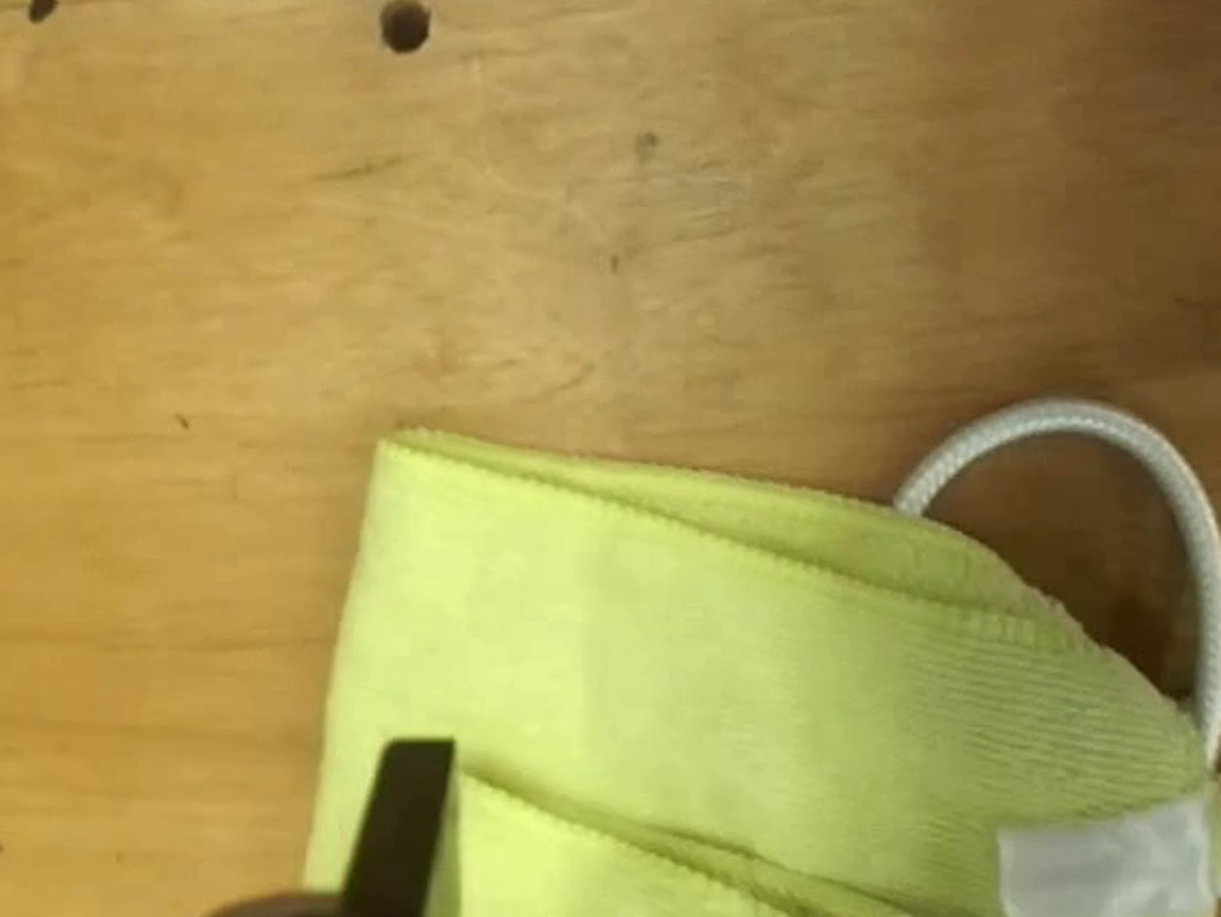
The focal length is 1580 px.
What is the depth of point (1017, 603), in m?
0.261
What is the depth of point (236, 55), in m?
0.291
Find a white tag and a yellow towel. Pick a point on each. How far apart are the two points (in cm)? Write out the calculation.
White tag: pixel (1125, 868), depth ≈ 25.3 cm
Yellow towel: pixel (760, 691), depth ≈ 27.7 cm
Difference across the image ≈ 6.2 cm
Depth difference = 27.7 - 25.3 = 2.4 cm
Total distance = sqrt(difference across the image^2 + depth difference^2) = sqrt(6.2^2 + 2.4^2) = 6.6 cm
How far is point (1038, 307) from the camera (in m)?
0.270
